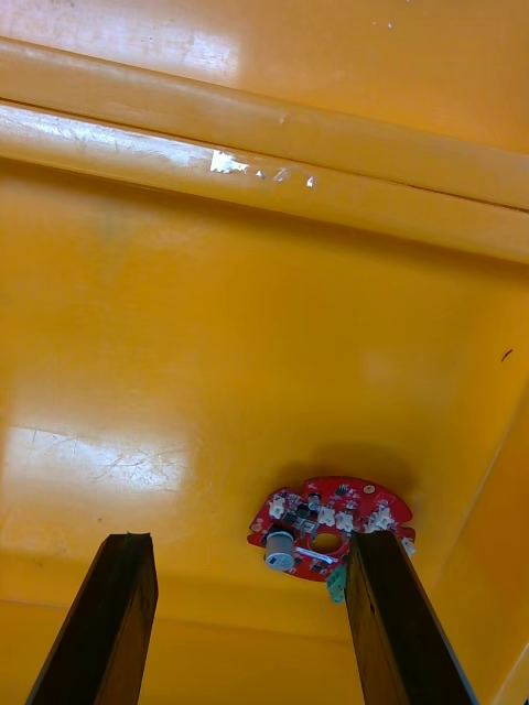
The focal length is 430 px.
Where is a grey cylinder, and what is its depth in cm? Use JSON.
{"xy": [280, 549], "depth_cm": 23.7}
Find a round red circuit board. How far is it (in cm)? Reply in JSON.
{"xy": [333, 508], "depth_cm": 23.6}
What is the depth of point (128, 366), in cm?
21.9
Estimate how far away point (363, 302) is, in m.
0.209
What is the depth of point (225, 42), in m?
0.171
